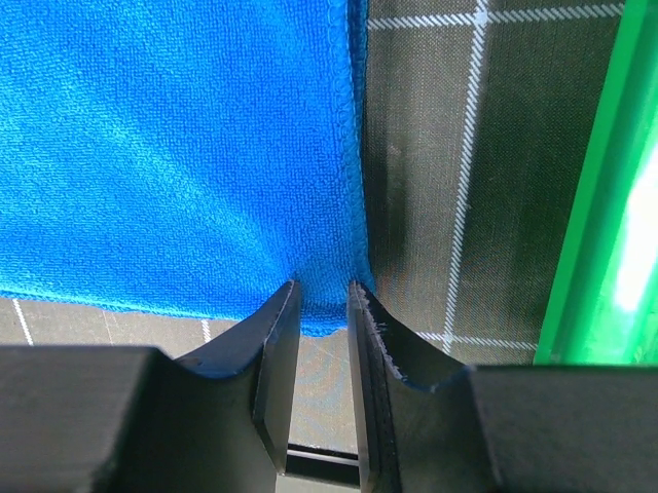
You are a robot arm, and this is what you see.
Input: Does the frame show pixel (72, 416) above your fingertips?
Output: No.
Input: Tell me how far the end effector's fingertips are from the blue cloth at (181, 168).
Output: About 68 mm from the blue cloth at (181, 168).
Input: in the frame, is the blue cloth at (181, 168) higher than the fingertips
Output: Yes.
